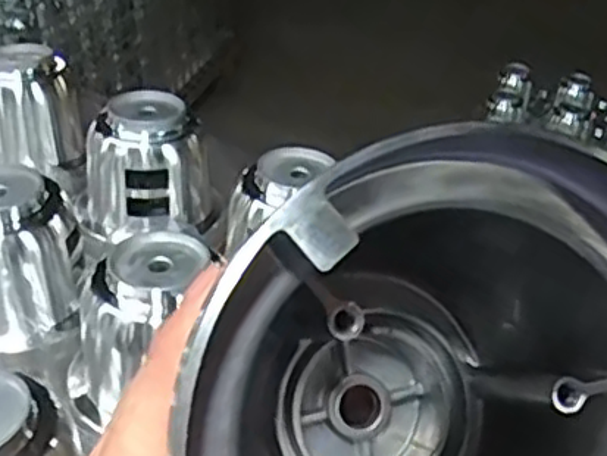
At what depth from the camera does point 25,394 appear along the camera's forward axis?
1.009 ft

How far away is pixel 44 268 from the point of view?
42.7 centimetres

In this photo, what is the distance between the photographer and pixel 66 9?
74.20 inches

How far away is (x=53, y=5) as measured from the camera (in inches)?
72.90

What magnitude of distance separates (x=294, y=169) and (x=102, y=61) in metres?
1.76

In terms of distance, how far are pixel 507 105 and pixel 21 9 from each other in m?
1.13

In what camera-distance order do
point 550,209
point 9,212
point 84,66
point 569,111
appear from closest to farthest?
point 550,209 < point 9,212 < point 569,111 < point 84,66

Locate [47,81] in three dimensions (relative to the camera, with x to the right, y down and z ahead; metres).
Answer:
(-0.169, -0.097, 0.551)

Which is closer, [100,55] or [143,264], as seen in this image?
[143,264]

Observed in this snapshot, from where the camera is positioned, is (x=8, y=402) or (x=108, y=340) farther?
(x=108, y=340)

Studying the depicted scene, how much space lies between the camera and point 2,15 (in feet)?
6.21

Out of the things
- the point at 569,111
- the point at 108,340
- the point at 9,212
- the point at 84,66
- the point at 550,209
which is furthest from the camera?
the point at 84,66

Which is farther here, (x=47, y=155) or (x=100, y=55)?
(x=100, y=55)

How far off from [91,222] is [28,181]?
0.09 m

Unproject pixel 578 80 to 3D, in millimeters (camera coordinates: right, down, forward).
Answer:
(532, -286, 1590)

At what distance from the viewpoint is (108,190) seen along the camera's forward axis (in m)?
0.50

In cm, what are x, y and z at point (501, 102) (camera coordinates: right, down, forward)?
(36.5, -23.1, 151.4)

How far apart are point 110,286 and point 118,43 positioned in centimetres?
191.9

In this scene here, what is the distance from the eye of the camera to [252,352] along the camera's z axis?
0.12m

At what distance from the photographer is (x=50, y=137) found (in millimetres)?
560

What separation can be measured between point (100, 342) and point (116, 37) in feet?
6.30

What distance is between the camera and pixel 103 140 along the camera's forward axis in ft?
1.58

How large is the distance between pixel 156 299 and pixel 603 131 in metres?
1.38
